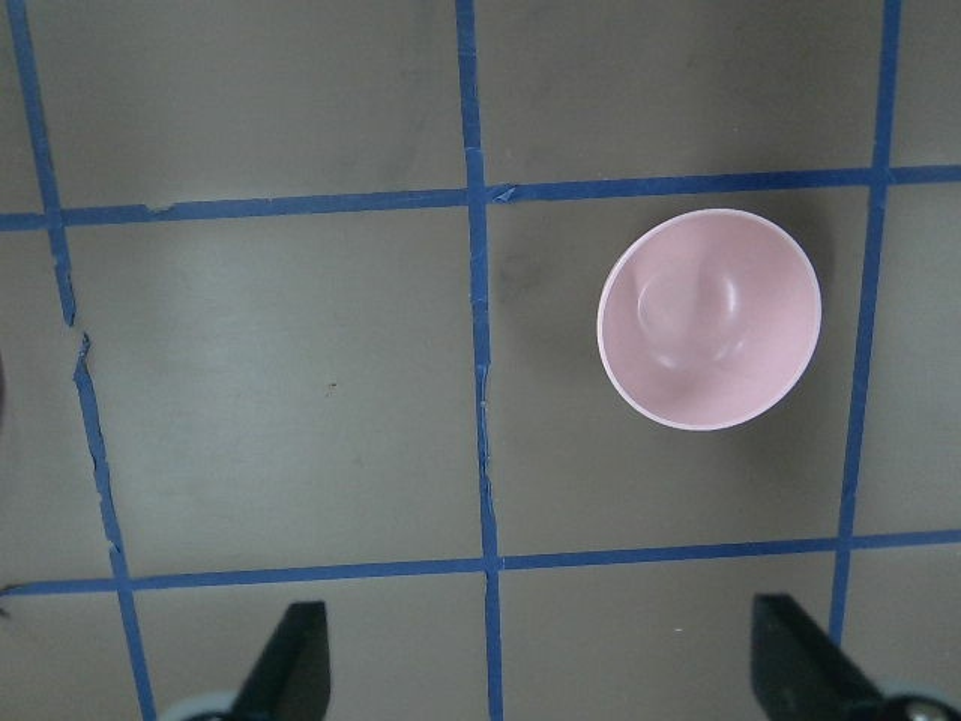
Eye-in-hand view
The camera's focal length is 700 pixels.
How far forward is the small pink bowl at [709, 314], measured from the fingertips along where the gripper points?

26.8 cm

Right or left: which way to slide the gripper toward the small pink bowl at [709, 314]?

right

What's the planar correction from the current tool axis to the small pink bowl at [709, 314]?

12.1 cm right, then 6.0 cm up

